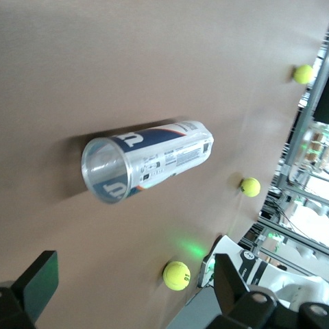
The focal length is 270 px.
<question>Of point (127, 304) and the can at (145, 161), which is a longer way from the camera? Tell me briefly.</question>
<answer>Point (127, 304) sits farther back.</answer>
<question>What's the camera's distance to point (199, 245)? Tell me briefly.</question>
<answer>Its depth is about 82.5cm.</answer>
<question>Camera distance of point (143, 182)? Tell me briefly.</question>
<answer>Roughly 30.4cm from the viewpoint.</answer>
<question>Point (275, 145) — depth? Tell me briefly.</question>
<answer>I'd say 123.9cm.</answer>
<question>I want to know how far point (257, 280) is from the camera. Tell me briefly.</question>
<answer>That's 88.0cm.</answer>
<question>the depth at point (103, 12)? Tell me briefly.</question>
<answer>It's roughly 26.0cm from the lens.</answer>
